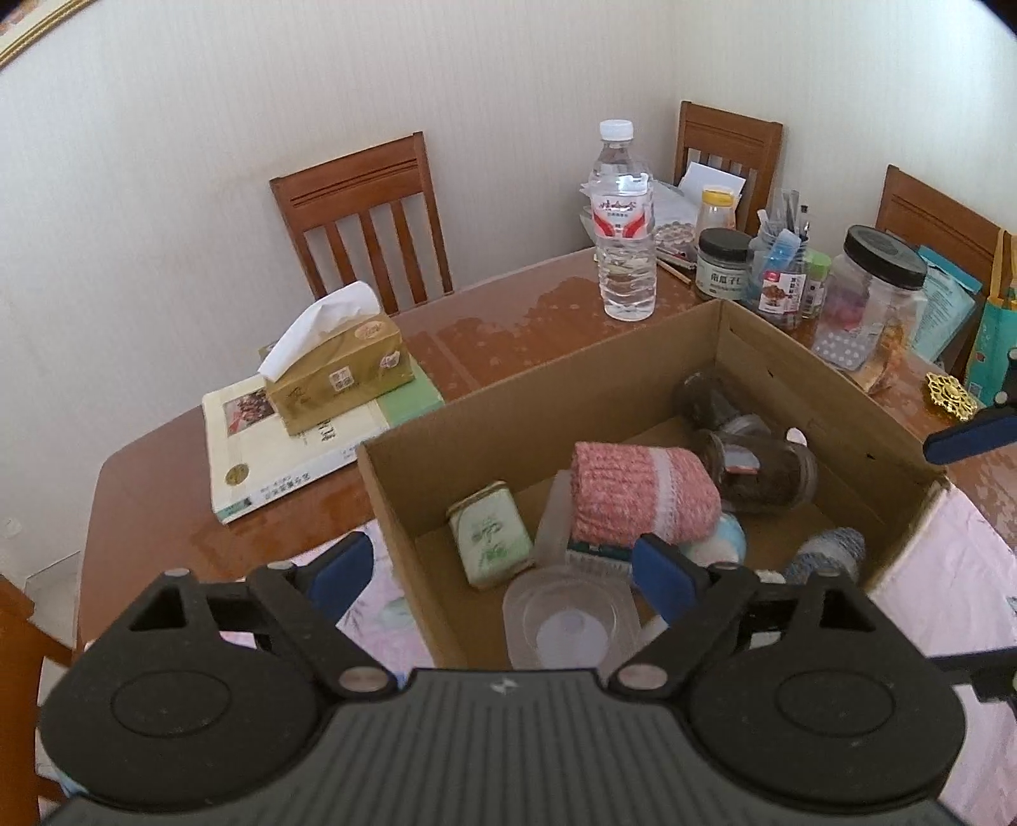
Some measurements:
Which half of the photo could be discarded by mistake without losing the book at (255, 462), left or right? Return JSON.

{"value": "right"}

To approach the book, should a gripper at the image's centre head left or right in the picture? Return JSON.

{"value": "left"}

